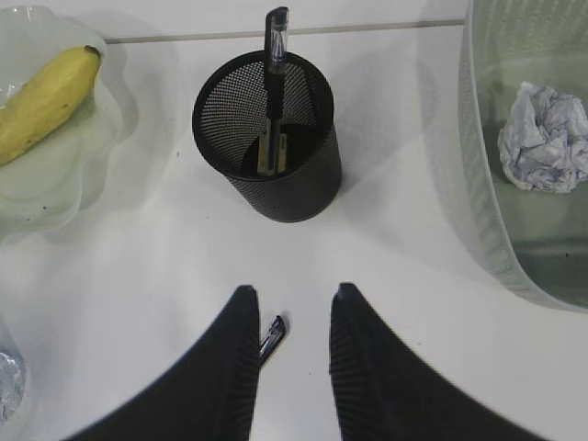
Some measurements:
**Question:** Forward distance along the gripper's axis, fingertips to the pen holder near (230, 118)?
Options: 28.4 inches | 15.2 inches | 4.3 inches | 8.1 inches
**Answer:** 8.1 inches

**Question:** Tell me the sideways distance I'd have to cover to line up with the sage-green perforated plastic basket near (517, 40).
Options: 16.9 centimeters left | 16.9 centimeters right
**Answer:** 16.9 centimeters right

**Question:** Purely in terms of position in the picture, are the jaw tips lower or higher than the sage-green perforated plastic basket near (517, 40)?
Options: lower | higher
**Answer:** lower

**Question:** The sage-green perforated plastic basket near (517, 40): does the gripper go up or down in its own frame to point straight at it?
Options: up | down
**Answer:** up

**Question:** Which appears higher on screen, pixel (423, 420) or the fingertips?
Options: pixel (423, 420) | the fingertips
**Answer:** the fingertips

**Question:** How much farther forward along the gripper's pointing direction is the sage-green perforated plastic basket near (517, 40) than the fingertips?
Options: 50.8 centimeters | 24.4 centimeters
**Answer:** 24.4 centimeters

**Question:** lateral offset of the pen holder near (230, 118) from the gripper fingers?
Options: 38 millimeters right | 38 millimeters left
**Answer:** 38 millimeters left

